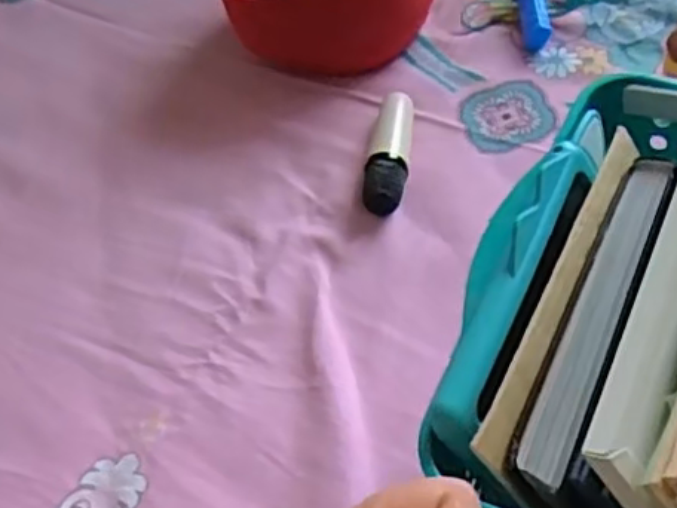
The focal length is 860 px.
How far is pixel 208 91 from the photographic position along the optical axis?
848 millimetres

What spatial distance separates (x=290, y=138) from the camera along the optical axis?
793 millimetres

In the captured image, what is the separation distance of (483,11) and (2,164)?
0.49m

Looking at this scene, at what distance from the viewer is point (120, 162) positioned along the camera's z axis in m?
0.80

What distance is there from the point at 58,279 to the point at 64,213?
0.07 m

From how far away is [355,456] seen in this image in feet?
1.91

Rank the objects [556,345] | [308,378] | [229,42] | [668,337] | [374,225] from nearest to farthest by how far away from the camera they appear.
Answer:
[668,337], [556,345], [308,378], [374,225], [229,42]

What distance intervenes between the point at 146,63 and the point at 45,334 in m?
0.33

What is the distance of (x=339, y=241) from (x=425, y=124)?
148mm

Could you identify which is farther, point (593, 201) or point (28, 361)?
point (28, 361)

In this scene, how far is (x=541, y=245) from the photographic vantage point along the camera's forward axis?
1.330 feet

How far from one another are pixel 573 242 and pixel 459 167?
349 mm

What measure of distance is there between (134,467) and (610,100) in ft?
1.33

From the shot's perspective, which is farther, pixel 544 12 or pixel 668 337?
pixel 544 12

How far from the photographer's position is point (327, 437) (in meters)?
0.60

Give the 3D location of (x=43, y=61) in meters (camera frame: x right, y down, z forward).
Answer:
(-0.305, -0.200, 0.920)

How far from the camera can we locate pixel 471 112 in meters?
0.78

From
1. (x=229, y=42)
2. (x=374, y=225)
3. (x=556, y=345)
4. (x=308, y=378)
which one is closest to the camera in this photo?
(x=556, y=345)

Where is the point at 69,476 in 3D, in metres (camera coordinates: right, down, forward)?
(-0.188, 0.156, 0.620)

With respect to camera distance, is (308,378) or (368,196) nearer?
(308,378)

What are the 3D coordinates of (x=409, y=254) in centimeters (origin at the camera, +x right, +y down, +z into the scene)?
(5.6, 0.1, 68.7)

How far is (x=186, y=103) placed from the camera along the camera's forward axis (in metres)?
0.84

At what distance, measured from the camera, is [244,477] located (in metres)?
0.59
